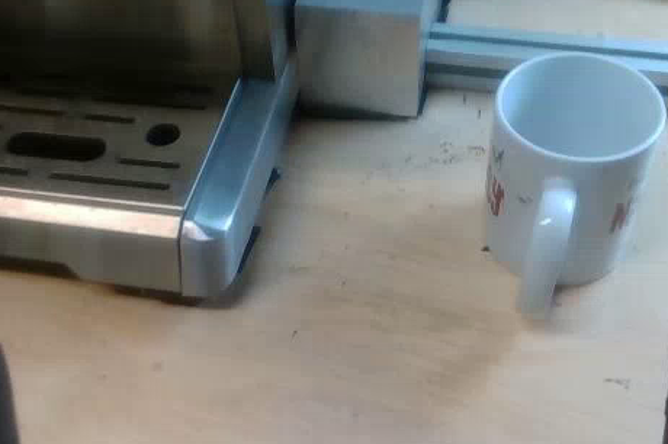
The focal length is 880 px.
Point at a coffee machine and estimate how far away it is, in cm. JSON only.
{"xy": [77, 73], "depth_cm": 53.3}
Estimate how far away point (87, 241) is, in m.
0.460
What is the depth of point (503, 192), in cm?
45.6
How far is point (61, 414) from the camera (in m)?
0.444
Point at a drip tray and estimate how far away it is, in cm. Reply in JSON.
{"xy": [41, 170], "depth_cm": 47.7}
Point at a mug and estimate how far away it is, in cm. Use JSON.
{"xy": [580, 119], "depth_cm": 49.1}
